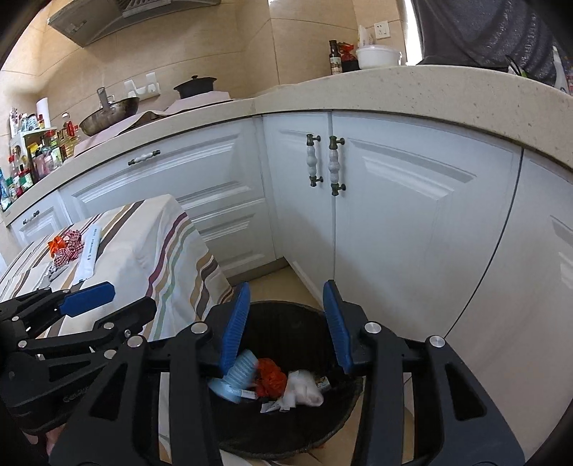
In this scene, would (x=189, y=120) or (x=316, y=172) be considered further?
(x=189, y=120)

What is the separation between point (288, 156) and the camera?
616 millimetres

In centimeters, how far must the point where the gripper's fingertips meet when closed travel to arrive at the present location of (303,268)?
70.1

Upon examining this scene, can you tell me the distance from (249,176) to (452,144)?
69.1cm

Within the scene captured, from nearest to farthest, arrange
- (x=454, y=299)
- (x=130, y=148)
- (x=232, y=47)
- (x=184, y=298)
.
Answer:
(x=454, y=299)
(x=184, y=298)
(x=130, y=148)
(x=232, y=47)

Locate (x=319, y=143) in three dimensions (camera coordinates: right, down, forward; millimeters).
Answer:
(68, -185, 436)

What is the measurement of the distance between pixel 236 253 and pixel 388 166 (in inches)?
29.43

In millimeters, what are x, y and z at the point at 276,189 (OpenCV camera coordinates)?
(-39, -156, 800)

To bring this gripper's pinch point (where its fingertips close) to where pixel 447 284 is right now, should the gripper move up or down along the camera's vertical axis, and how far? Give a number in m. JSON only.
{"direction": "down", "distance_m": 0.039}

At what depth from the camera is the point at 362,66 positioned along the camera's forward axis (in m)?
0.625

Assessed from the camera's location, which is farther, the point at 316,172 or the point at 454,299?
the point at 316,172

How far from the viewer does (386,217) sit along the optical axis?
0.341 metres

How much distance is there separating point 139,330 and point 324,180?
447 millimetres

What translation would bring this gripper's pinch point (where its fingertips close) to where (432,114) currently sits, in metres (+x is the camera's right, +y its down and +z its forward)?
(0.155, -0.162, 0.045)

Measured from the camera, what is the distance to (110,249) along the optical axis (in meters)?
0.254

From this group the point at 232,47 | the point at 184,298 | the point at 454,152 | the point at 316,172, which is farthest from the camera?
the point at 232,47

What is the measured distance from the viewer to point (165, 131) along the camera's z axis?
1.866ft

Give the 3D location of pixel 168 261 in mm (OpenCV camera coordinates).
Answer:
(-206, 52, 344)

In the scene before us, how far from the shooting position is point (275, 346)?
15.20 inches

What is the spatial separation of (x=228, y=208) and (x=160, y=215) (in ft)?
1.503

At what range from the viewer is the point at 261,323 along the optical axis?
14.97 inches

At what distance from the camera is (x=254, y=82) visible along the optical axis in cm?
93.3

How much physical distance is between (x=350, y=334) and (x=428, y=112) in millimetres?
236

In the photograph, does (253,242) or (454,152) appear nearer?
(454,152)

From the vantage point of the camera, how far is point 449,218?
0.745 feet

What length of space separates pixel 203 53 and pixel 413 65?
1.244 m

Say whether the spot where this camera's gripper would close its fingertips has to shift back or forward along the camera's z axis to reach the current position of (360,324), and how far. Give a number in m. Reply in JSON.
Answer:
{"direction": "back", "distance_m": 0.046}
